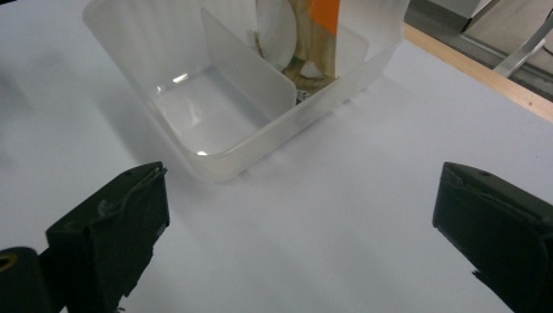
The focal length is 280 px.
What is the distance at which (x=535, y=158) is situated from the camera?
0.245m

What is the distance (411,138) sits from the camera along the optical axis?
254 millimetres

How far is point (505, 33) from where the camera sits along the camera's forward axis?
4.626ft

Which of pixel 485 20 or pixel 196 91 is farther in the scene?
pixel 485 20

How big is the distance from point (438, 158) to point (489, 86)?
0.490 ft

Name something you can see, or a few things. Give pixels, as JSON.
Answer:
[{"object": "clear divided plastic container", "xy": [215, 103]}]

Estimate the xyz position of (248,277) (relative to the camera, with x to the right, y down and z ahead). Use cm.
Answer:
(-1.8, 8.1, 18.9)

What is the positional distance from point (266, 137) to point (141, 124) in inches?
5.00

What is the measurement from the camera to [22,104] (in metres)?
0.265

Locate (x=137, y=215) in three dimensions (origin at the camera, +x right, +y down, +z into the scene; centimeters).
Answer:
(-3.5, 1.5, 7.2)

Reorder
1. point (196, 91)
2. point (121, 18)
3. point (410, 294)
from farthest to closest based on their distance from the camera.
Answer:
point (196, 91), point (121, 18), point (410, 294)

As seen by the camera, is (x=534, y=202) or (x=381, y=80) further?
(x=381, y=80)

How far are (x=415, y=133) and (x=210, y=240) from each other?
0.653 feet

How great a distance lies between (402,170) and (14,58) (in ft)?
1.323

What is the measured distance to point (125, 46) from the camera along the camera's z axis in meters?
0.229

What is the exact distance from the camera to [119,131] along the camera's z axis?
25.2cm

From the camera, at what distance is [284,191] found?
0.223 m

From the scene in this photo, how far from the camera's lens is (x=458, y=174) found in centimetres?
8.1
